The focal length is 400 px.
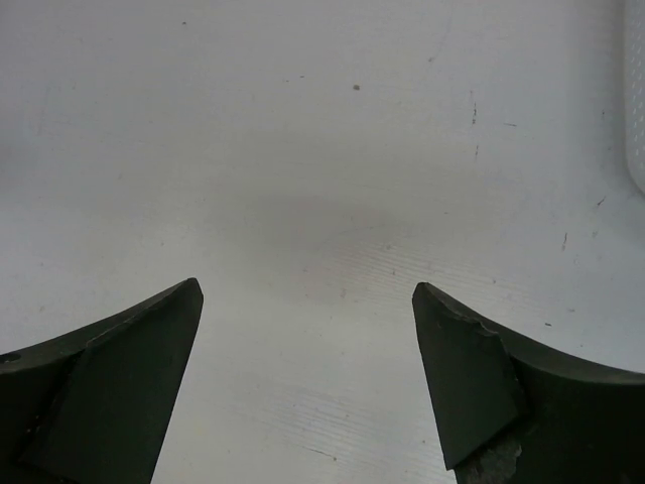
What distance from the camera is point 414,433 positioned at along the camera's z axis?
1.016 ft

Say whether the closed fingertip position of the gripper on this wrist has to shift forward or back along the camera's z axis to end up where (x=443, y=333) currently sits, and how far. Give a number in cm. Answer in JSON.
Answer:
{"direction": "back", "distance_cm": 3.3}

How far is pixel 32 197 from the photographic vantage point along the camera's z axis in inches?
16.18

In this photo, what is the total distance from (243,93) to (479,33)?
0.231 m

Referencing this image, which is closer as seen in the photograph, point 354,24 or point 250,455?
point 250,455

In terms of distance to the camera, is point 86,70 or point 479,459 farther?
point 86,70

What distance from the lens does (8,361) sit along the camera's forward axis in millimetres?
76

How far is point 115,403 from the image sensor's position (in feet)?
0.297

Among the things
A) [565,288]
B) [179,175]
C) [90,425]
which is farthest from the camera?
[179,175]

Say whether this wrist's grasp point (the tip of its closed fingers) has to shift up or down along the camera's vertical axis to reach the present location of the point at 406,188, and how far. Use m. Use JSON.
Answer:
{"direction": "up", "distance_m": 0.069}

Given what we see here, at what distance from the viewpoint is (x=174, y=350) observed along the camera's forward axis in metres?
0.127

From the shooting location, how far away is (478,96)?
0.352 meters

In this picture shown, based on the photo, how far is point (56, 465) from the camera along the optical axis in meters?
0.073

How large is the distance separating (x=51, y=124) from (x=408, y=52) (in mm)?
383

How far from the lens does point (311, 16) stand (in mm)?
397

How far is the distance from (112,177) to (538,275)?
0.408 metres

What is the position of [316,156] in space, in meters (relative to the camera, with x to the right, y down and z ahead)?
(-0.005, -0.085, 0.367)

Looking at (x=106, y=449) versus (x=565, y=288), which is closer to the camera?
(x=106, y=449)

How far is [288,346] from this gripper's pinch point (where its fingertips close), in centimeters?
20.2

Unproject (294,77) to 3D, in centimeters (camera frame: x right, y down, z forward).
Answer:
(-2.8, -16.8, 38.6)

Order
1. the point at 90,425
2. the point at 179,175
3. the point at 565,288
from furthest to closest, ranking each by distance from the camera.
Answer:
the point at 179,175 → the point at 565,288 → the point at 90,425

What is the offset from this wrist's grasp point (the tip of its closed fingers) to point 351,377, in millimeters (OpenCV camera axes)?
(30, 90, 176)

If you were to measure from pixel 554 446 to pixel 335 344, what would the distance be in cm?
27.4

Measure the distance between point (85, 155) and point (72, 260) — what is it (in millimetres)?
111

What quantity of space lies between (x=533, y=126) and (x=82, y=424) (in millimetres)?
376

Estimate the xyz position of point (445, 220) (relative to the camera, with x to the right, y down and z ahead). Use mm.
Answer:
(105, -24, 337)

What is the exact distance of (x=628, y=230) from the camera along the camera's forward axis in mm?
312
